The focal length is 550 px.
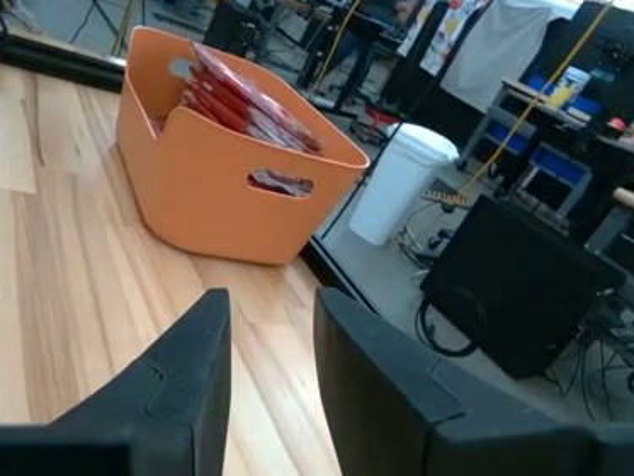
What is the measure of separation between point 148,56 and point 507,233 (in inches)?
88.21

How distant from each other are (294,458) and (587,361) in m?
2.946

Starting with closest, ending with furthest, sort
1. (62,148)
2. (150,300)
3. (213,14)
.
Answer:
(150,300) < (62,148) < (213,14)

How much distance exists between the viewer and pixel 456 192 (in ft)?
11.987

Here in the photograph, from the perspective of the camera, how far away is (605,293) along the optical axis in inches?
95.47

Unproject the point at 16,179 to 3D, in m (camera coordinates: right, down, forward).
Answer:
(-0.255, -0.050, 0.431)

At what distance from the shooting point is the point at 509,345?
2.544m

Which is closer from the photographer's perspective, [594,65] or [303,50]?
[594,65]

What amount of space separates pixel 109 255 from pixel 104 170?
0.148m

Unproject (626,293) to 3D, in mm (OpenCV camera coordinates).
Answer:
(1268, 225, 2527)

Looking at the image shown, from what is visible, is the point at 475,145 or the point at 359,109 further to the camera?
the point at 359,109

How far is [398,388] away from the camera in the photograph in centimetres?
6.9

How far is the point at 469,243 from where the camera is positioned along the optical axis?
265.9 cm

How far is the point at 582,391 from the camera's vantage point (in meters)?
2.628

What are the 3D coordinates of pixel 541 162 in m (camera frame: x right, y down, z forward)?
(1.293, -0.451, 3.452)

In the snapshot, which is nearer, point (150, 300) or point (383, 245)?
point (150, 300)

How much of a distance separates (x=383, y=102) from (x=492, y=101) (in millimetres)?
980

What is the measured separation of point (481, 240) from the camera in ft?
8.635

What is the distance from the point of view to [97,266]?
1.273 ft

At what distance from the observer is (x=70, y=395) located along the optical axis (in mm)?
284

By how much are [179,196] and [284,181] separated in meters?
0.090

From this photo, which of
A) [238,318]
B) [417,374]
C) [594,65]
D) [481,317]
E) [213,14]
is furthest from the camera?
[213,14]

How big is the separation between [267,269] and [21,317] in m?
0.238
